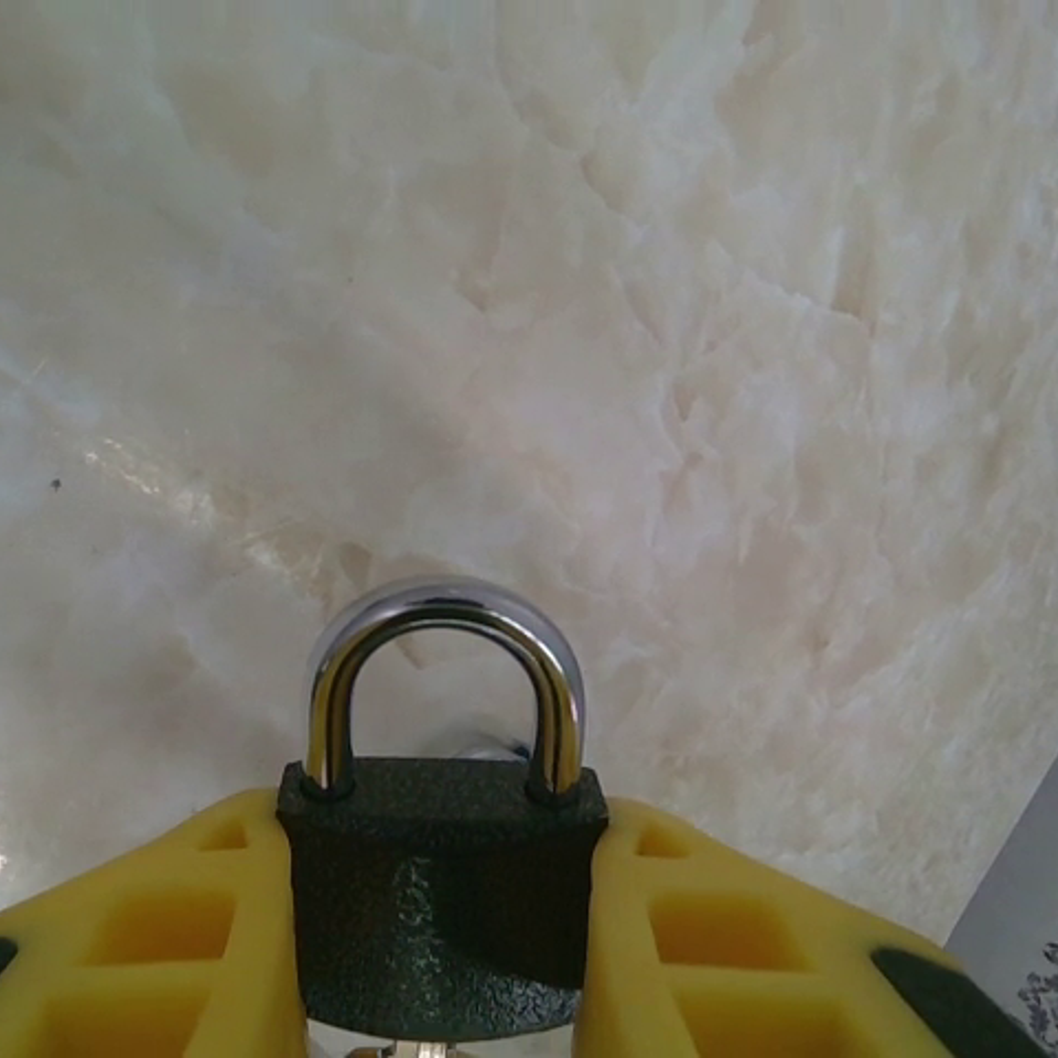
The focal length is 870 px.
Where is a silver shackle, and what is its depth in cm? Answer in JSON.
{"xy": [479, 607], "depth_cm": 7.6}
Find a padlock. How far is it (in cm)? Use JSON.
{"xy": [439, 871], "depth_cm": 8.0}
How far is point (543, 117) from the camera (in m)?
0.202
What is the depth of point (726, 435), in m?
0.279
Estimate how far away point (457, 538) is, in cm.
22.8
